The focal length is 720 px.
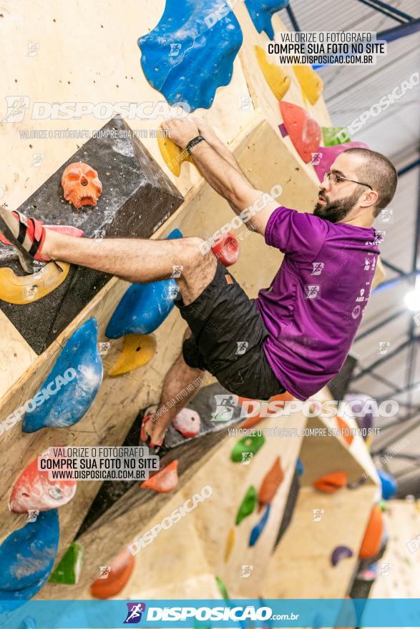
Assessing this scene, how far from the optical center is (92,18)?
270 cm

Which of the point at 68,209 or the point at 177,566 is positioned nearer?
the point at 68,209

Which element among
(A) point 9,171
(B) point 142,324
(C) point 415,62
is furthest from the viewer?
(C) point 415,62

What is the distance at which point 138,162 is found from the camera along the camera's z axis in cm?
259

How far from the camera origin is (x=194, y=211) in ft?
9.94

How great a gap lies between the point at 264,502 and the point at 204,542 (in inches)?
26.5

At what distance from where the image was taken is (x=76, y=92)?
2.60m

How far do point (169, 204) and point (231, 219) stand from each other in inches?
21.3

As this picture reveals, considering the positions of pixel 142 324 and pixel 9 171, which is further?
pixel 142 324

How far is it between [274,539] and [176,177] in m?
3.26

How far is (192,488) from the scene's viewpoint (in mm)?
4293

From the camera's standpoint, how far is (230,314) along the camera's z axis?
2650 mm

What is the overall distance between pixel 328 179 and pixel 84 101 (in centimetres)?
97

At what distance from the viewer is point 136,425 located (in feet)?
11.2

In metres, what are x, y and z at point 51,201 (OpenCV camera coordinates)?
(-0.55, -0.39, 2.48)

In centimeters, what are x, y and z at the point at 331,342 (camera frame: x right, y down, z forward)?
(47, 11, 276)

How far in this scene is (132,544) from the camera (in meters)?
3.86

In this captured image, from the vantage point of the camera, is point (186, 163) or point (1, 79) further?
point (186, 163)

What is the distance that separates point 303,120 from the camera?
11.5 feet

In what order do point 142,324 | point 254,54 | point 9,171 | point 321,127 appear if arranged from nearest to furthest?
point 9,171 < point 142,324 < point 254,54 < point 321,127

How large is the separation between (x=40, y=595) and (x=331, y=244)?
2.14 meters

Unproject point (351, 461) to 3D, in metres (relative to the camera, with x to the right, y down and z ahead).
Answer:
(1.12, 1.16, 5.66)

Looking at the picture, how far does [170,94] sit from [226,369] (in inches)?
44.1
